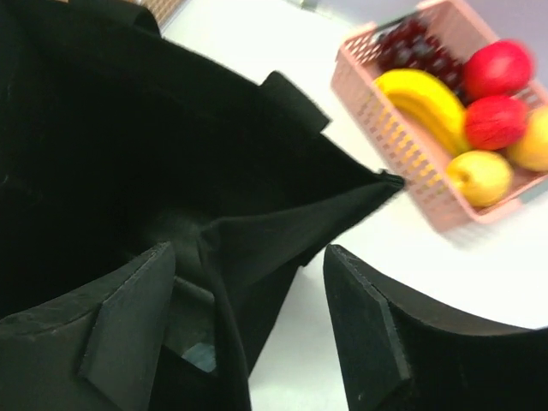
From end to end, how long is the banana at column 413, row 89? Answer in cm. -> 12.7
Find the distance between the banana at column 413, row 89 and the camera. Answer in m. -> 0.488
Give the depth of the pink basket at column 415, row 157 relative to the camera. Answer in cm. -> 45.5
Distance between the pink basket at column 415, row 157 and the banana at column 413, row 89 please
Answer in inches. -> 4.0
